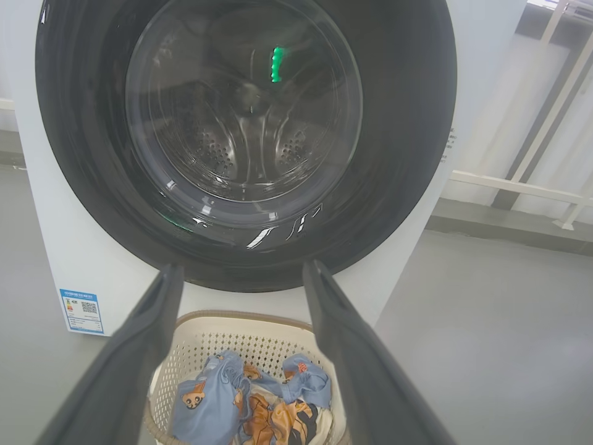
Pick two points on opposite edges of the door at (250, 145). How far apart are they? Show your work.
Physical size ≈ 48.7 cm
Endpoints: (50, 145), (444, 145)
Apparent size = 444 - 50 = 394 px
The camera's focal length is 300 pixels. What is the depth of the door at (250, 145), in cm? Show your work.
Distance from the camera = focal length × physical size / apparent size = 300 × 48.7 / 394 = 37.1 cm
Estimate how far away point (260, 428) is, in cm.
49.2
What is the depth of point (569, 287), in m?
1.103
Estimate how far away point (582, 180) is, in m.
1.383
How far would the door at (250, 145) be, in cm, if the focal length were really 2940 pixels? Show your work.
Distance from the camera = focal length × physical size / apparent size = 2940 × 48.7 / 394 = 363.4 cm
